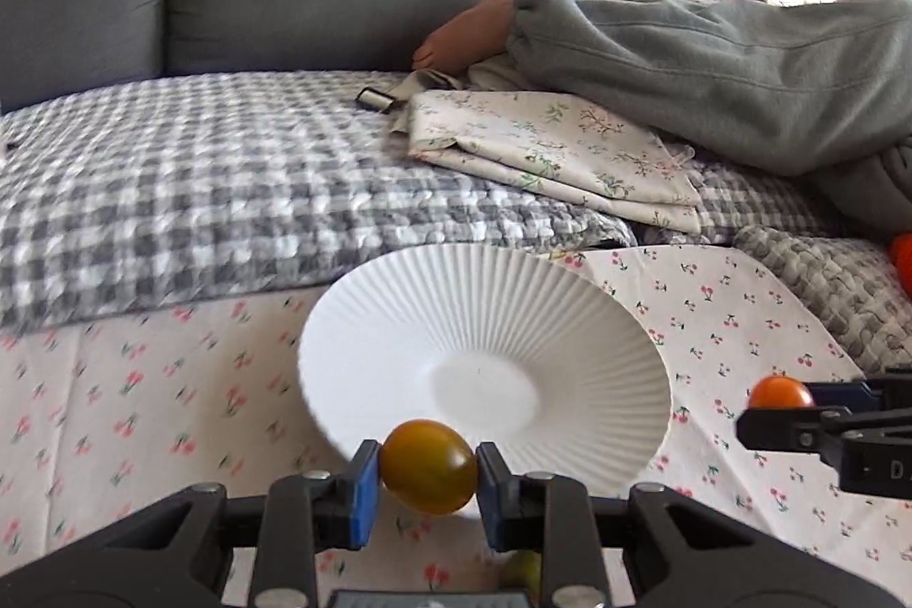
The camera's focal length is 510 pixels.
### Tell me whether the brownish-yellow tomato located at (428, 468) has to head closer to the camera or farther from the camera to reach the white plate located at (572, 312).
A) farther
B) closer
A) farther

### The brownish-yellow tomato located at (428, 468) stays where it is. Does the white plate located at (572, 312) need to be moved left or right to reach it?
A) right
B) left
B) left

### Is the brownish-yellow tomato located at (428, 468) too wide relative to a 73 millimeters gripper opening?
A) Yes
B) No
B) No

